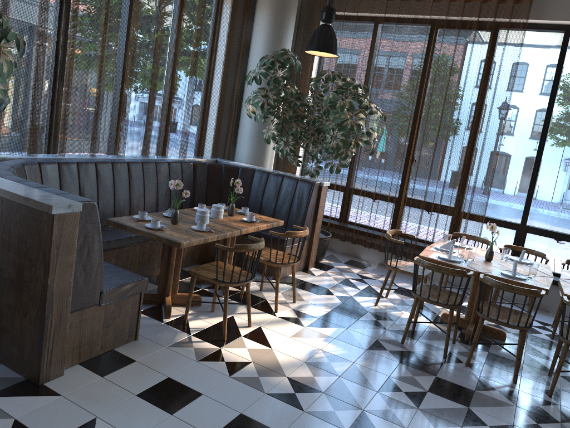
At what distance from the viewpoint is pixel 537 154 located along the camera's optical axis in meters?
6.31

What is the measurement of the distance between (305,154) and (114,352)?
15.0ft

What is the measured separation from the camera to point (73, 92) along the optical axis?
4.95 metres

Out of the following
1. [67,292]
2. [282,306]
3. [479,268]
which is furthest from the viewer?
[282,306]

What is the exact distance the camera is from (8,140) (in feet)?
14.6

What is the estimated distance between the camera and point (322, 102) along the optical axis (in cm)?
662

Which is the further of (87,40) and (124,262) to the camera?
(87,40)

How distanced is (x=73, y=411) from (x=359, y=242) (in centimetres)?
498

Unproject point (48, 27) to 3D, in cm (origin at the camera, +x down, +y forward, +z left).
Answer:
(-153, 457, 219)

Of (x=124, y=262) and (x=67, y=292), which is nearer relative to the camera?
(x=67, y=292)

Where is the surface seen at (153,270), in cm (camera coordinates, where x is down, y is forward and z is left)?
(82, 522, 139)

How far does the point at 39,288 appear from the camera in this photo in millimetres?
2994

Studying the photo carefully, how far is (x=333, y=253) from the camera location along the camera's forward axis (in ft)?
24.4

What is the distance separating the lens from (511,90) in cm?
609

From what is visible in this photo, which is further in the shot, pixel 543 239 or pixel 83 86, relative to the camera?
pixel 543 239

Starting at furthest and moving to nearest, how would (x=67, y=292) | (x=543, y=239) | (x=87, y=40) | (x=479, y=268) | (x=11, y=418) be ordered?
(x=543, y=239) → (x=87, y=40) → (x=479, y=268) → (x=67, y=292) → (x=11, y=418)

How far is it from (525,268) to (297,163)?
10.7ft

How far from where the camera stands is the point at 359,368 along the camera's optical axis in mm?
3946

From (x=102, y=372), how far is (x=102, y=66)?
3.62 metres

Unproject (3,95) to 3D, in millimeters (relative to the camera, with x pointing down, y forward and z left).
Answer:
(-625, 3170, 1809)

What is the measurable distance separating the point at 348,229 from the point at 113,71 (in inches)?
152

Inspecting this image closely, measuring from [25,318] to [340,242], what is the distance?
5059 mm

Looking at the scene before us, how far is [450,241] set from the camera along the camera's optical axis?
5400 millimetres
